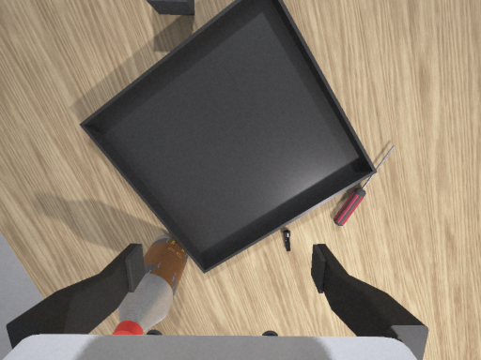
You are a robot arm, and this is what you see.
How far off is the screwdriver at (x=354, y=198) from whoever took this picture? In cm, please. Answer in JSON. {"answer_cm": 38.6}
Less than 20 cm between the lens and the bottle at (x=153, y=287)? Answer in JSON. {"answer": false}
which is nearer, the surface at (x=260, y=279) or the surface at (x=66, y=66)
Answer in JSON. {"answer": "surface at (x=66, y=66)"}
